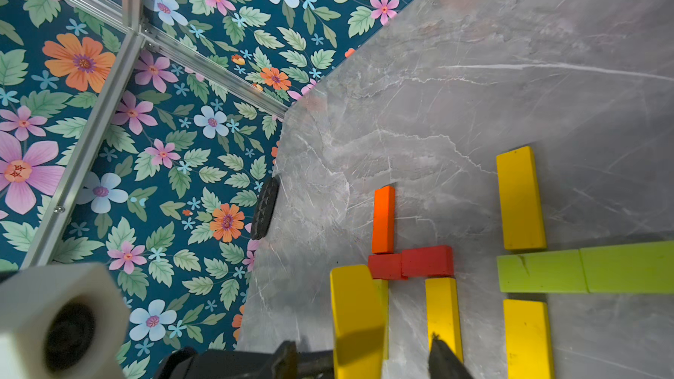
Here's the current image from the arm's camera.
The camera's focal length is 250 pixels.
What lateral offset do the fingertips have to make up to be aligned with the green bar at 600,268 in centimeters? Format: JSON Use signs: + is right. -> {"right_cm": 17.5}
How much more forward travel do the fingers need to be level with the green bar at 600,268 in centimeters? Format: JSON -> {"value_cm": 8.3}
